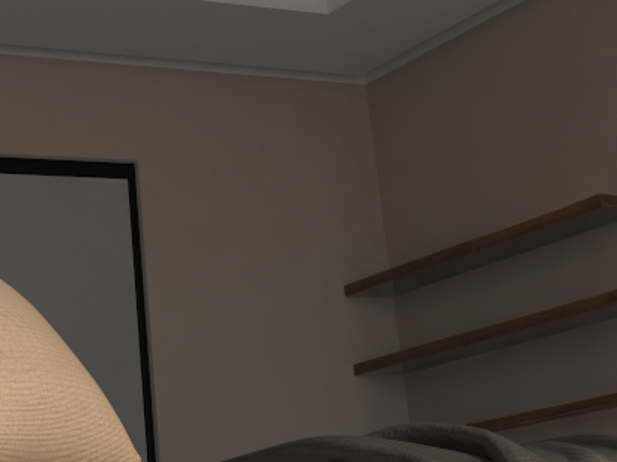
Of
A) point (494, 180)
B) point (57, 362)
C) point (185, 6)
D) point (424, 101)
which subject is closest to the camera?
point (57, 362)

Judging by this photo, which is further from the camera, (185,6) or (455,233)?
(455,233)

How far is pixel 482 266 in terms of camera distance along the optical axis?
5165mm

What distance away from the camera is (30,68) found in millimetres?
5082

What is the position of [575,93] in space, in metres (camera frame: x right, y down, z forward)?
(0.98, -0.51, 4.86)

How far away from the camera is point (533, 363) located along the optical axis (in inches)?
195

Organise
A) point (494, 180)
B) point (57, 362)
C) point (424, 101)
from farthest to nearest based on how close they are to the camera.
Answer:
1. point (424, 101)
2. point (494, 180)
3. point (57, 362)

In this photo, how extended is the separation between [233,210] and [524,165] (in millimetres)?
1174

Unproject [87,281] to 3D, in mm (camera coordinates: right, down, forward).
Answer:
(-840, 189, 5017)

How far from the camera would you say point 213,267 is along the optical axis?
17.1ft

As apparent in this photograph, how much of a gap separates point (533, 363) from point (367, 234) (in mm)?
997

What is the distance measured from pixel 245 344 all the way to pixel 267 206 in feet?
1.93

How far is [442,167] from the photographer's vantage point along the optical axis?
5.40 meters

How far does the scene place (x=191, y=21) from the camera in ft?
16.2

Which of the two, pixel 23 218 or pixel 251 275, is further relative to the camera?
pixel 251 275

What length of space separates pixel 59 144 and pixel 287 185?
0.98 m

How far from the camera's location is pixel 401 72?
18.5 ft

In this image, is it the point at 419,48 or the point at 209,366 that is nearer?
the point at 209,366

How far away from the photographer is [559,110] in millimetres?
4919

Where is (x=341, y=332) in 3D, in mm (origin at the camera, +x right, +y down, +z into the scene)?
(132, 409, 5413)

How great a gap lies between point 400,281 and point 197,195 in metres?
0.88

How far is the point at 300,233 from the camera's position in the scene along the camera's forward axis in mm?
5449

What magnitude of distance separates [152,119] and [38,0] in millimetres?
818
